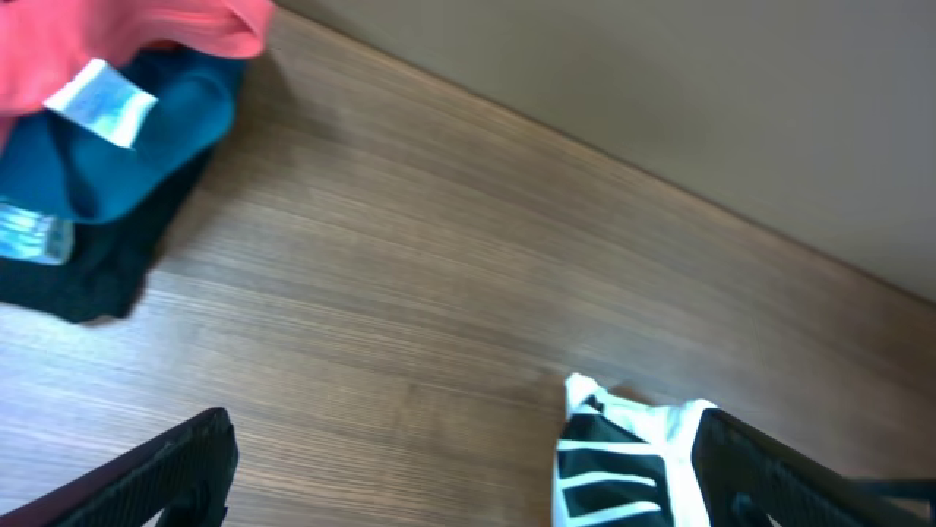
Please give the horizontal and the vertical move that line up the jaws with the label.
19.5 cm left / 4.0 cm up
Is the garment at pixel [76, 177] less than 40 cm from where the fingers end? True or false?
True
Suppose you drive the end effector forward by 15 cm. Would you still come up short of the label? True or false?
True
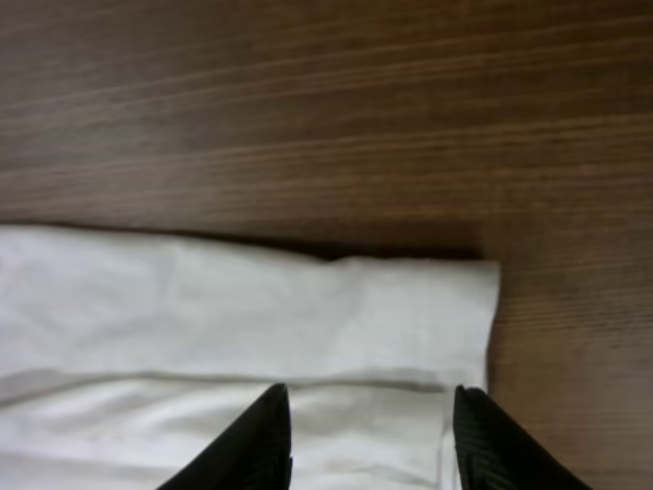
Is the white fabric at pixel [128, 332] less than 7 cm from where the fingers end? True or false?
False
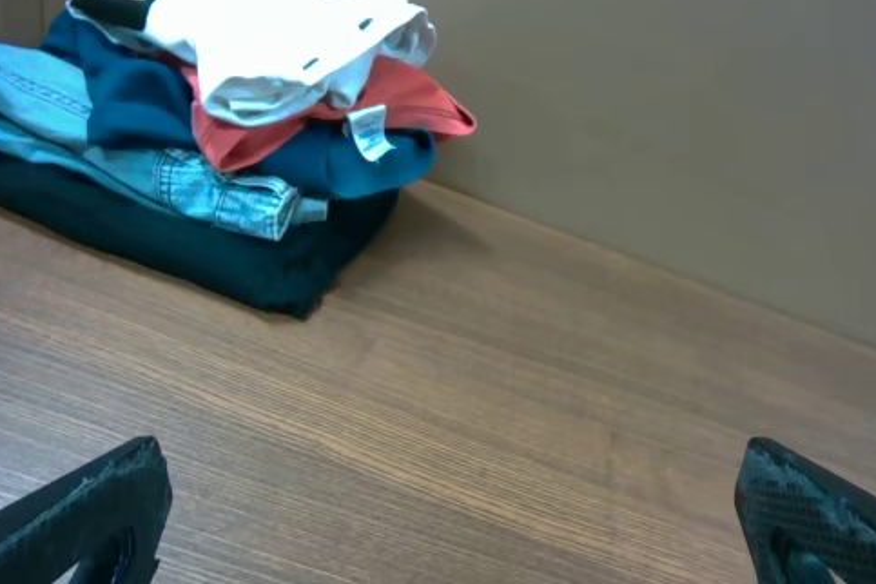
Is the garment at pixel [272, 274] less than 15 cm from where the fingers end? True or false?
False
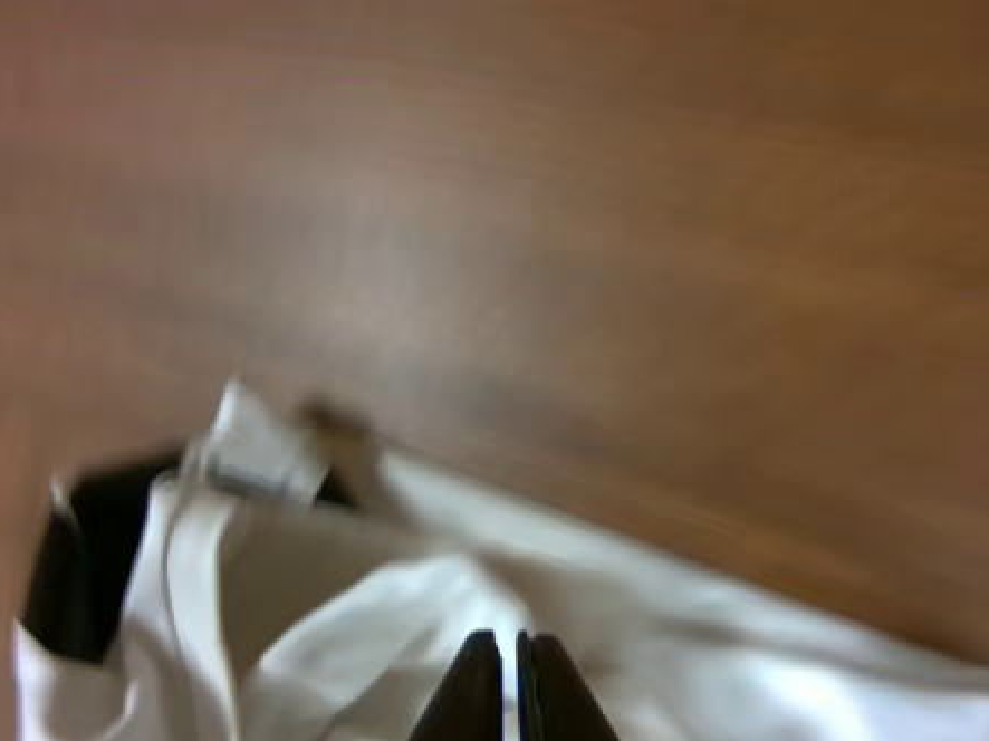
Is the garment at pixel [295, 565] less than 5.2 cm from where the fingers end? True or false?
False
